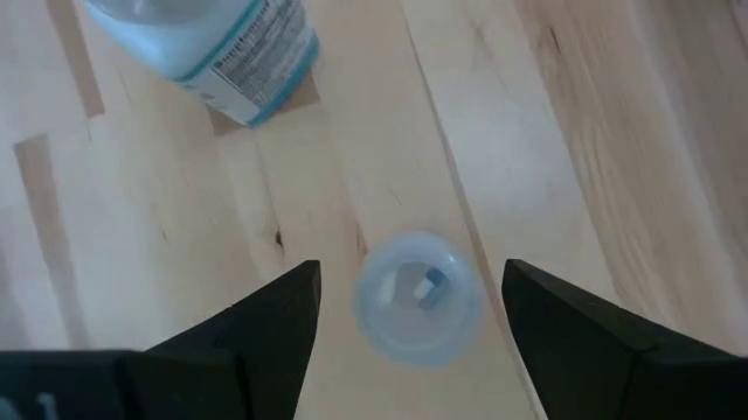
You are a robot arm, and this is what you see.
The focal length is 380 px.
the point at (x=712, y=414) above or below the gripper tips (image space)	below
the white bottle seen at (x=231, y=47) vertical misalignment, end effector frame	6.2 cm up
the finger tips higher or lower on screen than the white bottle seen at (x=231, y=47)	lower
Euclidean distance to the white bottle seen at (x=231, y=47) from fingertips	8.4 cm
